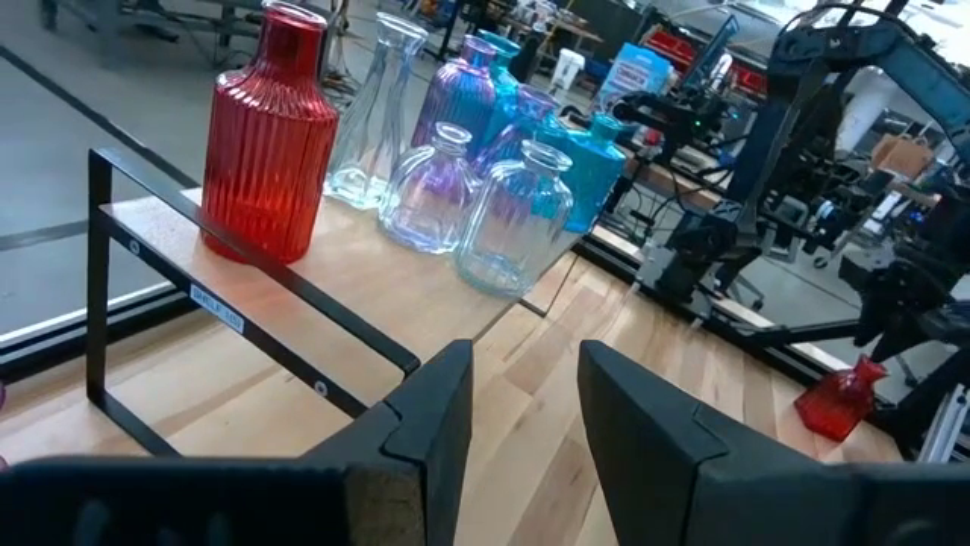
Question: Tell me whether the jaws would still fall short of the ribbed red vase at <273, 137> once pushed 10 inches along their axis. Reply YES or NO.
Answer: NO.

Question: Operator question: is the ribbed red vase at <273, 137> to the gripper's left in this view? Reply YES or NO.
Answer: YES.

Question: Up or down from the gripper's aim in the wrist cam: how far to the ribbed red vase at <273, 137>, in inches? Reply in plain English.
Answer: Around 1.5 inches up, I think.

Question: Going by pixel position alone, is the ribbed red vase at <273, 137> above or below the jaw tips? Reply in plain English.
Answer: In the 2D image, the ribbed red vase at <273, 137> is above the jaw tips.

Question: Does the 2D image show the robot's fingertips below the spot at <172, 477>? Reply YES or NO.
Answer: NO.

